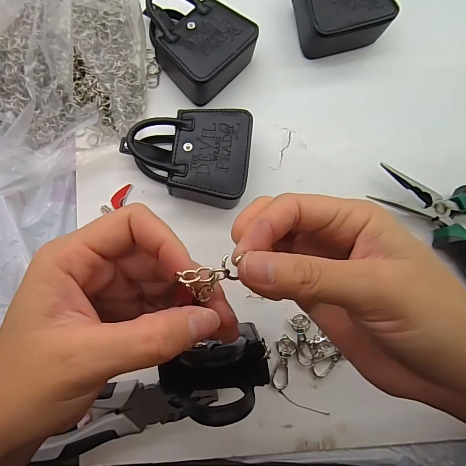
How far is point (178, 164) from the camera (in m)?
0.258
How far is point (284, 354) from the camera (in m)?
0.262
